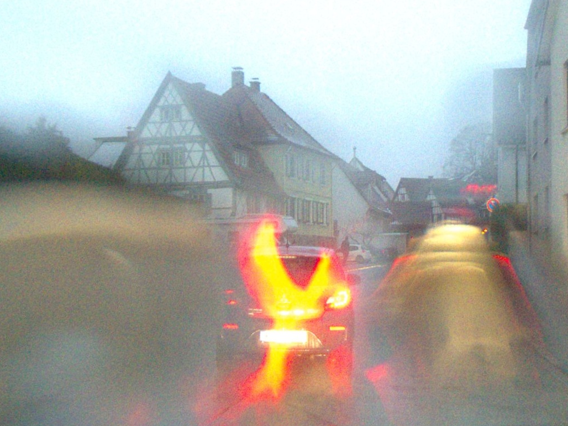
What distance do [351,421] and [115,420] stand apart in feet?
7.02

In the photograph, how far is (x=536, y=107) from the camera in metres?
33.5

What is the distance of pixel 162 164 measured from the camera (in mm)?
52417

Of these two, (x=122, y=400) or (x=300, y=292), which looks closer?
(x=122, y=400)

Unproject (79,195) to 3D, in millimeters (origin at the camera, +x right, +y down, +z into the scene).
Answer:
(-4087, -339, 18048)

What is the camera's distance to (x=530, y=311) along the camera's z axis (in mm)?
16622

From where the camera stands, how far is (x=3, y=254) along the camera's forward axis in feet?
48.5

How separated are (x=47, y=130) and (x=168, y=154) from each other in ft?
102

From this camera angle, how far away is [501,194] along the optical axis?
41.2 m

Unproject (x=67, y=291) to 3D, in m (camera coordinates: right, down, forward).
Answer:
(-4.22, 1.46, 17.54)

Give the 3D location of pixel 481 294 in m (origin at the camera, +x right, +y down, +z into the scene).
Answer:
(3.71, 1.46, 16.58)

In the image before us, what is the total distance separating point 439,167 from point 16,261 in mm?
29032

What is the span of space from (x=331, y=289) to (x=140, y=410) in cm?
248

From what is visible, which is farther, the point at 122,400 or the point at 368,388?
the point at 368,388

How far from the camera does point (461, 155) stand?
41.7 metres

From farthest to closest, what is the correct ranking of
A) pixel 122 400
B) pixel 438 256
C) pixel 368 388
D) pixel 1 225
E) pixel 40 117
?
pixel 40 117, pixel 438 256, pixel 1 225, pixel 368 388, pixel 122 400

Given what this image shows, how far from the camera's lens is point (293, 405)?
9.34 m

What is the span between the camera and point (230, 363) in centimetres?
957

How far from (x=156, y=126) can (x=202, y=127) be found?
9.35ft

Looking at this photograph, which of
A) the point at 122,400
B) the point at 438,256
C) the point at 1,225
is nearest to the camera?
the point at 122,400

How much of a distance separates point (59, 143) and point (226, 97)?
4062 centimetres

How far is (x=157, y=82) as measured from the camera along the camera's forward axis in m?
51.9

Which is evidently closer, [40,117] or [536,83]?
[40,117]
